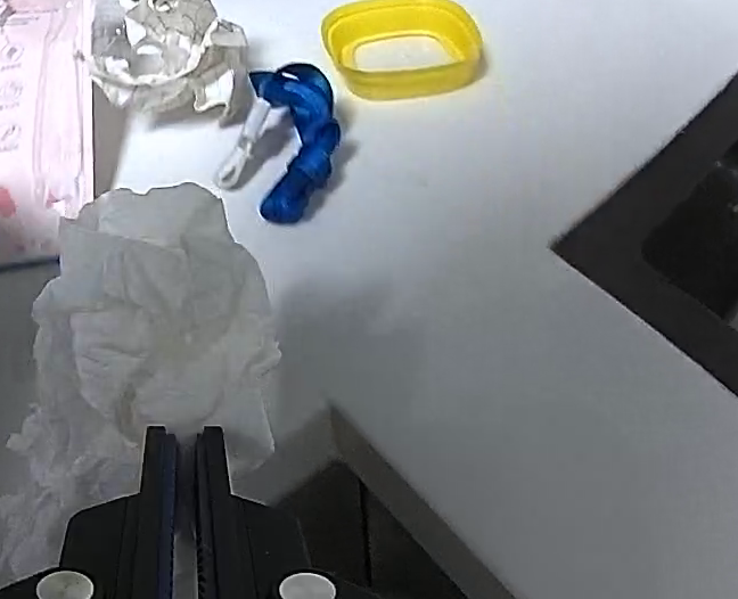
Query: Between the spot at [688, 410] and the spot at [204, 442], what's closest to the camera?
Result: The spot at [204, 442]
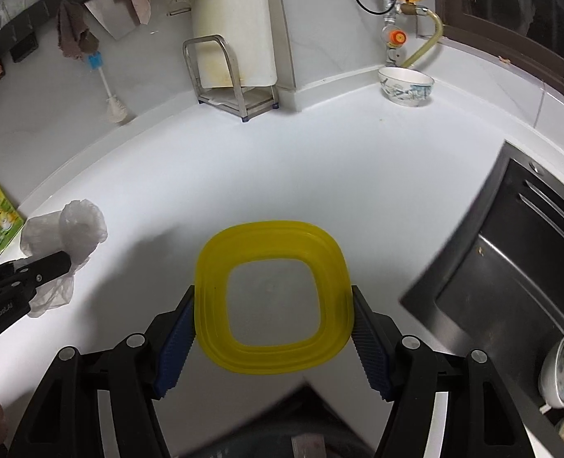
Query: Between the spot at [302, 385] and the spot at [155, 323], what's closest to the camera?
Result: The spot at [155, 323]
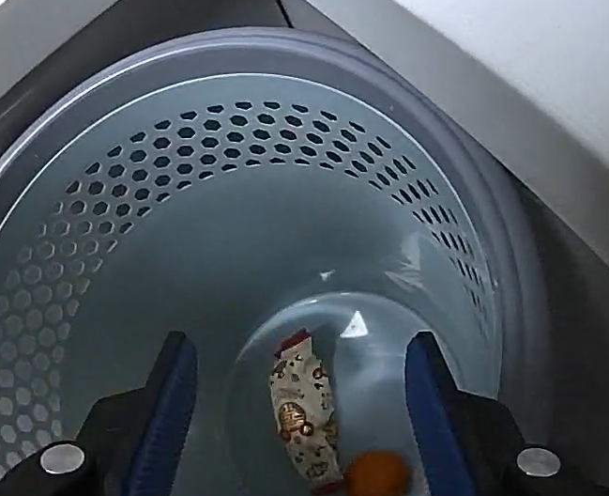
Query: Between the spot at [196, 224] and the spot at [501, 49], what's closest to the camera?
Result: The spot at [501, 49]
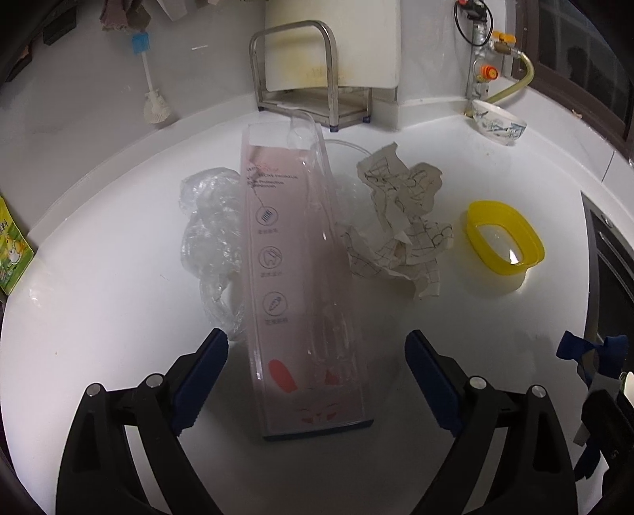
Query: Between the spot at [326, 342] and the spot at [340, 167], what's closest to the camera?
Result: The spot at [326, 342]
